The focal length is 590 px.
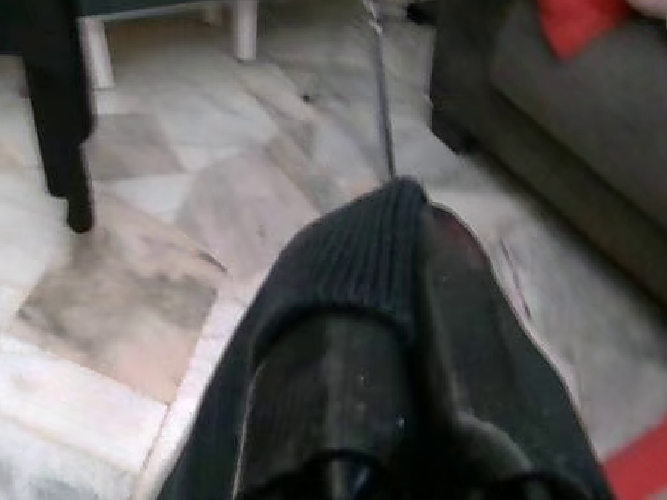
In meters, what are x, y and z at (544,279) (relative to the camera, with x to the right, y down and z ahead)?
(0.407, 0.060, 1.168)

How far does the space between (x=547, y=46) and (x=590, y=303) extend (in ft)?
1.552

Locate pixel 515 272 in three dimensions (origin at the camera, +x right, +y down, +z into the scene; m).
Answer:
(0.352, 0.046, 1.171)

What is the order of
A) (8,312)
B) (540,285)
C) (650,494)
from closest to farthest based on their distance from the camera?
1. (650,494)
2. (8,312)
3. (540,285)

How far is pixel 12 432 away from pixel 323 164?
823 mm

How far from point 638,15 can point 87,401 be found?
1.048 meters

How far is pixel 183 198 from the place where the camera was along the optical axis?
1.215 m

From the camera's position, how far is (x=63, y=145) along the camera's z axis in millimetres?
924

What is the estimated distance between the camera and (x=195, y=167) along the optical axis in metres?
1.290

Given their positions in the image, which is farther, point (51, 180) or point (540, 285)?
point (540, 285)

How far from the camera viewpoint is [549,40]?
1.047m

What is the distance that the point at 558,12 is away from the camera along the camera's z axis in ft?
3.293

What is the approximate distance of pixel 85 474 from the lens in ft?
2.604

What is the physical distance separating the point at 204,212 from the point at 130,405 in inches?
17.55

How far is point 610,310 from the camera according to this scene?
113.1 centimetres

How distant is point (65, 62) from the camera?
84.9 cm

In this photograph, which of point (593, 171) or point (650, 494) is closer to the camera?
point (650, 494)
